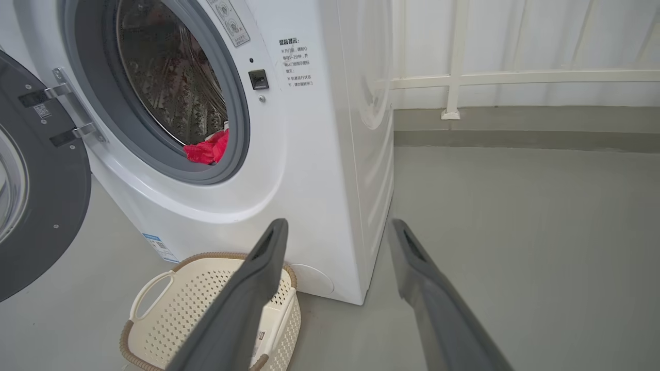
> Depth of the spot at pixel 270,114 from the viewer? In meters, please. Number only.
0.314
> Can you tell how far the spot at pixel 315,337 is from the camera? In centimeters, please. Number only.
46.5
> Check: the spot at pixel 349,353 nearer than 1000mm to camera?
yes
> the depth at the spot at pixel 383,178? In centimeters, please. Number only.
55.8
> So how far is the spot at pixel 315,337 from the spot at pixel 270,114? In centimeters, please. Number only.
40.4
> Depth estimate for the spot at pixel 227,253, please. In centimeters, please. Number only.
51.7
